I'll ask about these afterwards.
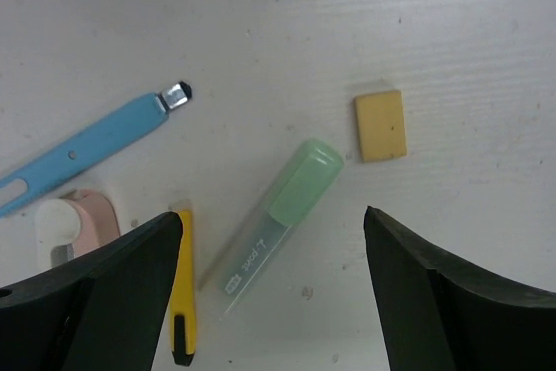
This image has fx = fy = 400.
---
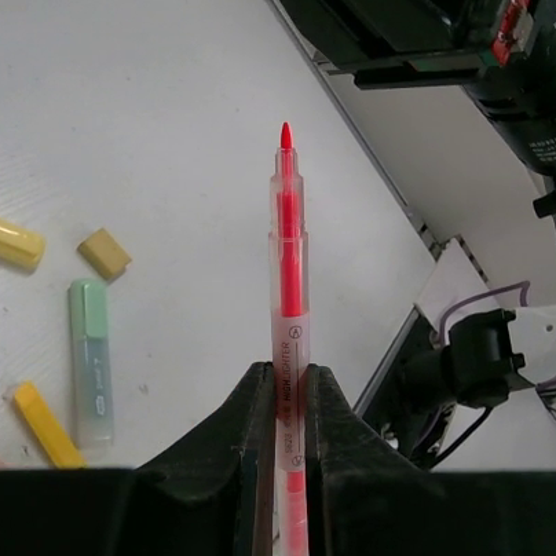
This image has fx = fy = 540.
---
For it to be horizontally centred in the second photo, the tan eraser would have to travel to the right.
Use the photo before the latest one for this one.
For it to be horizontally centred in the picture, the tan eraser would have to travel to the left.
